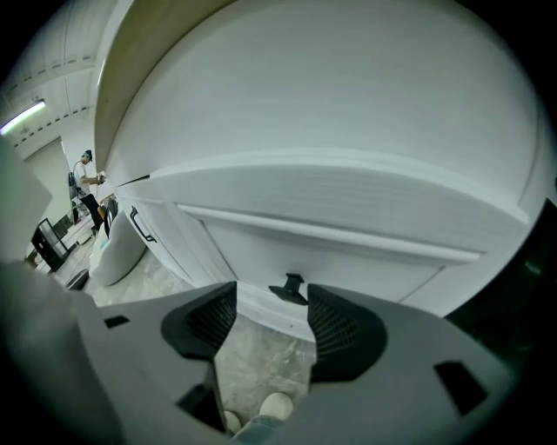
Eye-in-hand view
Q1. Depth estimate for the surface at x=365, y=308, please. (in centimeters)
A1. 5.0

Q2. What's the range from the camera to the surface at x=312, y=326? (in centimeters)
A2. 8.0

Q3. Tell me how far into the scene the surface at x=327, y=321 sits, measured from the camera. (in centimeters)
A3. 6.4

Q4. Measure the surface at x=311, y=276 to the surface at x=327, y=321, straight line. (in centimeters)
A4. 4.2

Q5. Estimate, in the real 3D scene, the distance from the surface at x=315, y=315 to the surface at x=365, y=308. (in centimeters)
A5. 4.0

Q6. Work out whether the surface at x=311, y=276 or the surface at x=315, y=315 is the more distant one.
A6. surface at x=311, y=276

